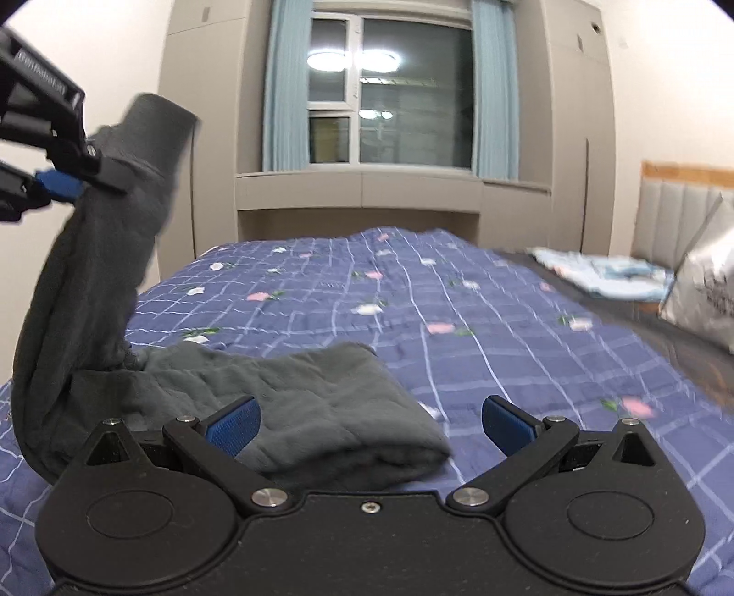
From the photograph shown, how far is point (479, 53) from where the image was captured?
185.0 cm

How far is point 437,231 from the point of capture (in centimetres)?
138.1

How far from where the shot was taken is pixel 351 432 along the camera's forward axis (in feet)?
0.65

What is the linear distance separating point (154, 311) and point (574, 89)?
243.5 centimetres

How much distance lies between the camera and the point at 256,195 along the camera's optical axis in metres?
1.73

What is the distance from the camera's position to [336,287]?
0.72 meters

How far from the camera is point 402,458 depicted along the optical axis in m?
0.20

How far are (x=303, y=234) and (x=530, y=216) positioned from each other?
4.488 feet

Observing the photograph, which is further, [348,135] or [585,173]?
[348,135]

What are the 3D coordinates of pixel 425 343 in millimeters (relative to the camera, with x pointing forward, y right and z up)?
(437, 70, -35)

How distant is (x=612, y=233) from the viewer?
1.87 meters

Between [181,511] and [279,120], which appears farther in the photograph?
[279,120]

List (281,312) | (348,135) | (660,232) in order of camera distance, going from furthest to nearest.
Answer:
1. (348,135)
2. (660,232)
3. (281,312)

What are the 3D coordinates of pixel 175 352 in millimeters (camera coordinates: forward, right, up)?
(321, -209, -39)

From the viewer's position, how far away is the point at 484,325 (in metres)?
0.49

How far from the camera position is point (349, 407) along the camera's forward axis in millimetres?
236

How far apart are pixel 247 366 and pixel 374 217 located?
1766 millimetres

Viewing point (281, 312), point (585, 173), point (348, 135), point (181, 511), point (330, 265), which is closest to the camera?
point (181, 511)

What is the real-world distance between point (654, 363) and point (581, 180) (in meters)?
1.93

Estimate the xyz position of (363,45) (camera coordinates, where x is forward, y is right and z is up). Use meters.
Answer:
(2.039, -0.067, 2.093)

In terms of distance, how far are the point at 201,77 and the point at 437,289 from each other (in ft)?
6.23

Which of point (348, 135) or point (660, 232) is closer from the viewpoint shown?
point (660, 232)

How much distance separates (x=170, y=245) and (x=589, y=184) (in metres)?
2.63
